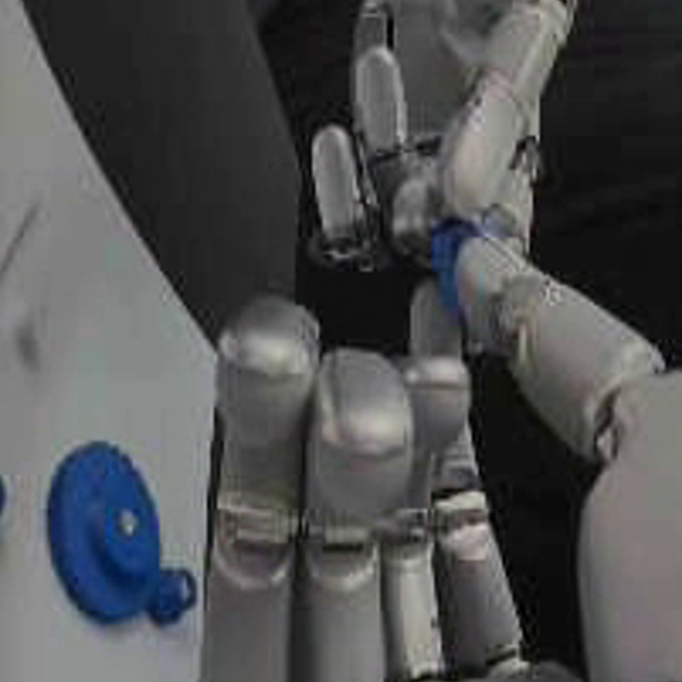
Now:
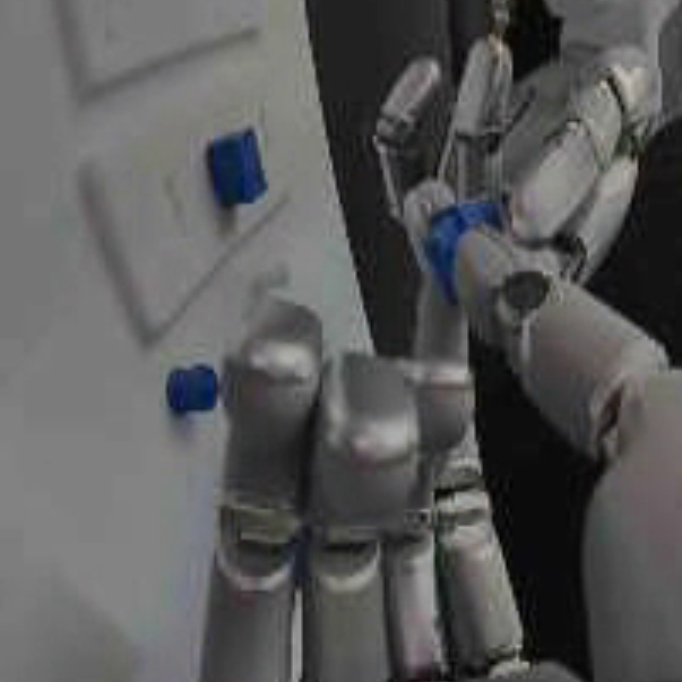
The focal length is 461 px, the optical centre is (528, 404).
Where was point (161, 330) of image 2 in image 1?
out of view
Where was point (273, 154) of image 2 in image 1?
[1, 177]
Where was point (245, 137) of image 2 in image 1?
out of view
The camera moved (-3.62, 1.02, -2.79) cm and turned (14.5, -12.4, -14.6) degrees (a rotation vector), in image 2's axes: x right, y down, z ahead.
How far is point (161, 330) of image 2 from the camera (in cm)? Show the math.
In image 1: out of view, so can't triangulate
Estimated depth ≈ 13.0 cm
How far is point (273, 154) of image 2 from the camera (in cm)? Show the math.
In image 1: (1, 177)
Lens distortion: too large to triangulate
Estimated depth ≈ 18.6 cm
